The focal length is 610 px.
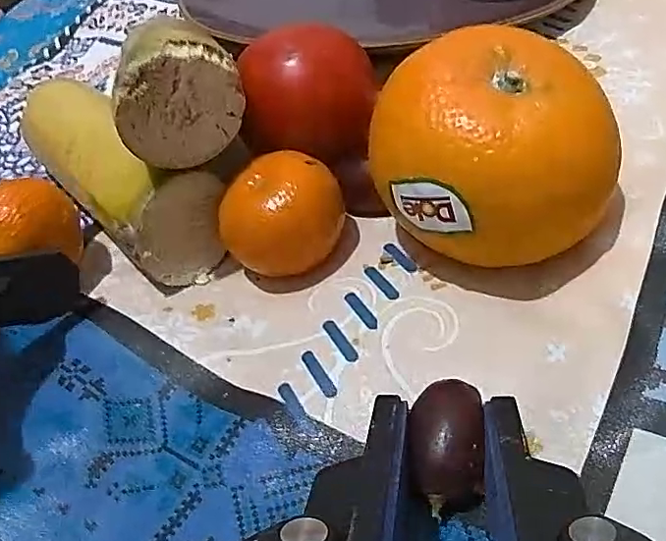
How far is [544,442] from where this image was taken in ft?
0.39

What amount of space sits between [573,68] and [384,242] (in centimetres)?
6.8

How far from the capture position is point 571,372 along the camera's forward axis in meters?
0.12

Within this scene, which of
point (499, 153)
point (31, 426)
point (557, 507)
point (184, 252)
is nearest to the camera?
point (557, 507)

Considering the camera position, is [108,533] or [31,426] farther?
[31,426]

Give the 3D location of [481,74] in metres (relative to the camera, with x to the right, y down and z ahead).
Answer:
(0.033, -0.045, 0.130)

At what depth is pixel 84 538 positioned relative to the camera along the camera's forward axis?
0.12 m

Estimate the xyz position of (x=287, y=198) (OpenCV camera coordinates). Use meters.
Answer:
(-0.012, -0.018, 0.155)

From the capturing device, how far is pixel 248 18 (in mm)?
255

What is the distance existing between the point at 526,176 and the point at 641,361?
0.162 feet

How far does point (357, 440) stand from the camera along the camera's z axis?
0.13 m

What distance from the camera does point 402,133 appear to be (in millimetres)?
134

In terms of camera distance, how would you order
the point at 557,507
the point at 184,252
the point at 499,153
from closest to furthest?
the point at 557,507
the point at 499,153
the point at 184,252

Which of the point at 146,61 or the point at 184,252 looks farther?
the point at 184,252

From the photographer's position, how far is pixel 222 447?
134 millimetres

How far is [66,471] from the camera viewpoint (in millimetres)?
134

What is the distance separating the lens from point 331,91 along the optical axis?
167 millimetres

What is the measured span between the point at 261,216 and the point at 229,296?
26mm

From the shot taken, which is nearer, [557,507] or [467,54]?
[557,507]

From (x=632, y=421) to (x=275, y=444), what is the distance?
3.07 inches

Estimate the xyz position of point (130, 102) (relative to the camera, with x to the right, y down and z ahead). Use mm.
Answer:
(-49, -39, 135)

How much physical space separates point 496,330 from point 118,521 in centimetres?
9.9

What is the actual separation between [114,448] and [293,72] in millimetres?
111
